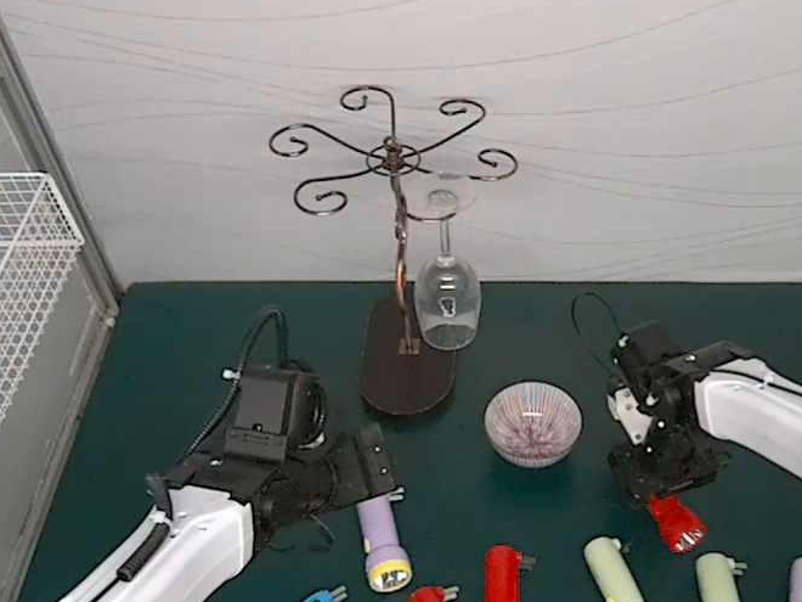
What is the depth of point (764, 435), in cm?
69.7
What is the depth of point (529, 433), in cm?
106.9
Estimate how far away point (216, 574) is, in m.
0.59
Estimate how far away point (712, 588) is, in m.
0.93
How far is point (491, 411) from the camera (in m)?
1.04
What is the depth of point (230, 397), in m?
0.71
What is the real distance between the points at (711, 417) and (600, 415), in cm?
27.8
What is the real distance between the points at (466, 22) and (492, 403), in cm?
42.4
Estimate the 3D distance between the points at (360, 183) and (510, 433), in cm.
34.9
